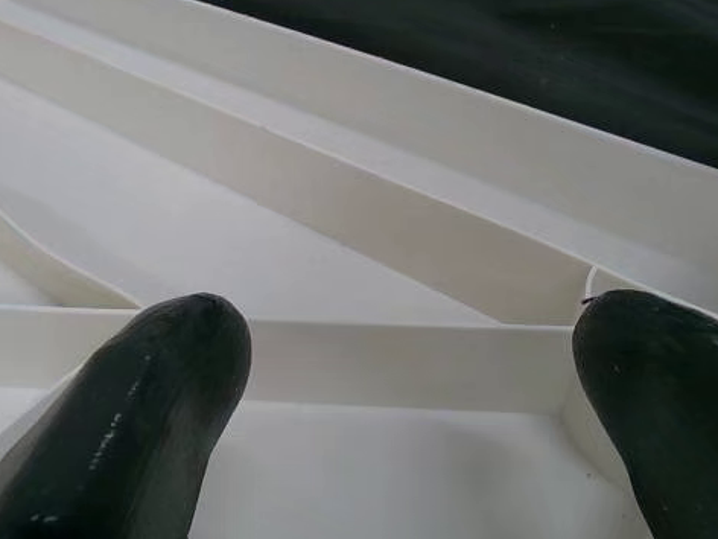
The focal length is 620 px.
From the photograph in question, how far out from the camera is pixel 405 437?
147mm

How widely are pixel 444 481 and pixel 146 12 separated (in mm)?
239

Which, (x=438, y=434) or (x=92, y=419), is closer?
(x=92, y=419)

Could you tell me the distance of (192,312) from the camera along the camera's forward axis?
0.283 feet

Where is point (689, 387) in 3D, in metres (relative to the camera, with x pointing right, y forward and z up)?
(0.038, 0.071, -0.014)

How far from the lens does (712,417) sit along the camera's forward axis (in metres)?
0.067

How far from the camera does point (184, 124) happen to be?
0.217 meters

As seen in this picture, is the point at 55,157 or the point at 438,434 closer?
the point at 438,434

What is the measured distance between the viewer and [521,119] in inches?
7.75

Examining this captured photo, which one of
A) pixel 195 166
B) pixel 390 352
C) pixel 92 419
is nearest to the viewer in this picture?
pixel 92 419

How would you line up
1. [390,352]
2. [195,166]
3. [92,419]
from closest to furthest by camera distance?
1. [92,419]
2. [390,352]
3. [195,166]

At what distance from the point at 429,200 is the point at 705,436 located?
0.384 feet

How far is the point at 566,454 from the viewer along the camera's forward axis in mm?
141

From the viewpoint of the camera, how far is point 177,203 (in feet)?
0.696

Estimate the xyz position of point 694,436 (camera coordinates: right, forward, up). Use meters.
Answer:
(0.038, 0.069, -0.019)

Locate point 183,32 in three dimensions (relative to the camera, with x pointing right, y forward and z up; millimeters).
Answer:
(-76, 266, 102)

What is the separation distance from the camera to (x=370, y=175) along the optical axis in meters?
0.183

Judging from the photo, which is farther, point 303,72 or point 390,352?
point 303,72

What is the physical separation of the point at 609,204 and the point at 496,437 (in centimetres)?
8.8

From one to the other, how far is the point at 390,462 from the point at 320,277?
6.3cm

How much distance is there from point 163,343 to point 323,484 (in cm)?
7.9

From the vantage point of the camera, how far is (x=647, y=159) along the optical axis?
0.179 metres
